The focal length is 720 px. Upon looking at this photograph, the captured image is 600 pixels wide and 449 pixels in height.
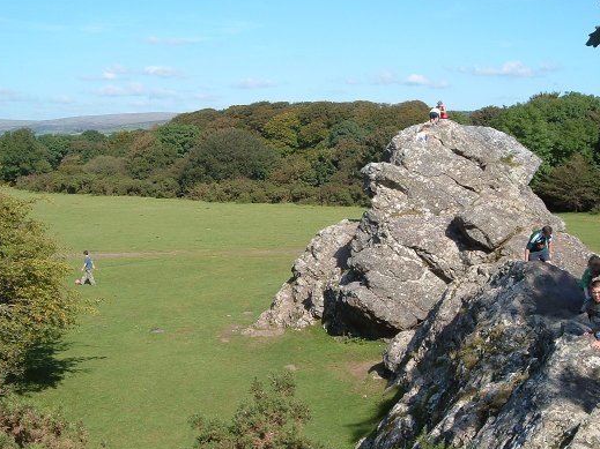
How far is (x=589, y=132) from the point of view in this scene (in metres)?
71.2

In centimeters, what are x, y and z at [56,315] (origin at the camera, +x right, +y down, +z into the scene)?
(-755, 283, 2231)

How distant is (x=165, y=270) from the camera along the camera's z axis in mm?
43314

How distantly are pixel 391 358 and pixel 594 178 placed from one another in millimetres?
49711

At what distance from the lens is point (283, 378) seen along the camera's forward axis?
13.2 m

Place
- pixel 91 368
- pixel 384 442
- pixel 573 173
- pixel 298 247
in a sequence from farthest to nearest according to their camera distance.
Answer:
pixel 573 173 → pixel 298 247 → pixel 91 368 → pixel 384 442

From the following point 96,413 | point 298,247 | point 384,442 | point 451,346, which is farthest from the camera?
point 298,247

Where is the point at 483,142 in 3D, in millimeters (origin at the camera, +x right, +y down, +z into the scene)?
(7613, -3398, 29780)

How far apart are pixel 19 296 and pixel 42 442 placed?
11687mm

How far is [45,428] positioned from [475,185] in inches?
799

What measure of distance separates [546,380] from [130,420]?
45.3ft

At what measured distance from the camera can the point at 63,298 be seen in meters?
23.1

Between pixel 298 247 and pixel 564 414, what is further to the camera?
pixel 298 247

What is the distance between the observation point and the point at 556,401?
9545mm

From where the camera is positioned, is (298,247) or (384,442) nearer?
(384,442)

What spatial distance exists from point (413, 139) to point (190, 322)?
12.3m

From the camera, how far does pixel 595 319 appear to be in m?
11.5

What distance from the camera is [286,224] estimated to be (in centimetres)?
6226

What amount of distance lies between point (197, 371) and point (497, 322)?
539 inches

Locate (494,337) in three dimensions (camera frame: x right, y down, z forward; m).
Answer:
(3.60, 2.10, 13.27)

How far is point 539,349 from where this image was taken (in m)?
11.7

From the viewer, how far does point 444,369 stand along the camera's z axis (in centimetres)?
1454
